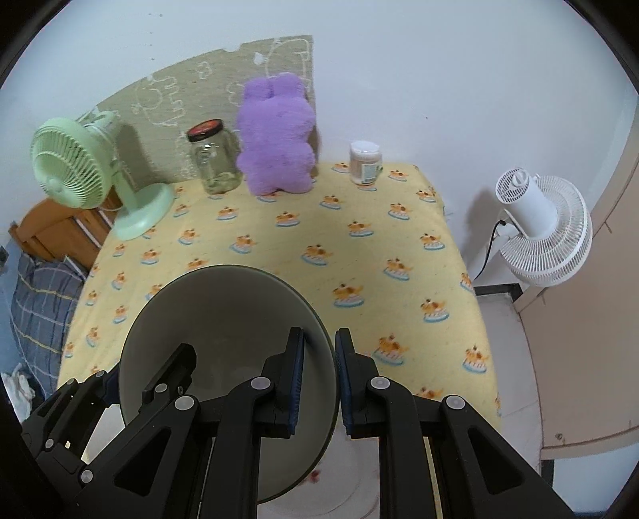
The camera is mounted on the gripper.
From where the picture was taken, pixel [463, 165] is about 47.4cm away.
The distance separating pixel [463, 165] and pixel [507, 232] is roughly 18.9cm.
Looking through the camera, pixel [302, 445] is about 8.9cm away.
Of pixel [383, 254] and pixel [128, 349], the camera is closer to pixel [128, 349].
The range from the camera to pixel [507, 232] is 43.7cm.
